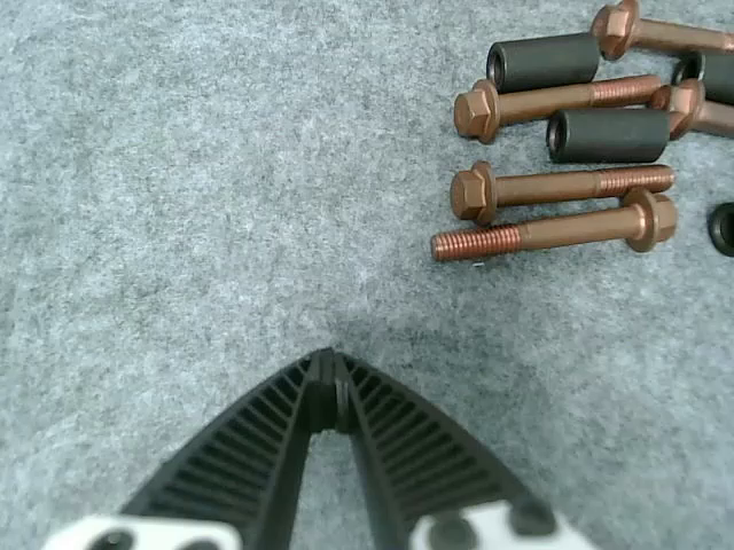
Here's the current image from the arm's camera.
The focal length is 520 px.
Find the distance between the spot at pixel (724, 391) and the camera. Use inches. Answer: 6.3in or so.
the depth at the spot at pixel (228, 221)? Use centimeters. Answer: Maybe 17.2cm.
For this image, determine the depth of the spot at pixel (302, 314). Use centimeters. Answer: 16.3cm.
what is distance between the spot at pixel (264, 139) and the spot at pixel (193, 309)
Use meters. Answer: Straight line: 0.064m.
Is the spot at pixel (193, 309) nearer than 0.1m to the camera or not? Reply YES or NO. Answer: NO
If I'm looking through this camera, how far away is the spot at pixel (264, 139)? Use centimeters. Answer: Roughly 18.1cm.
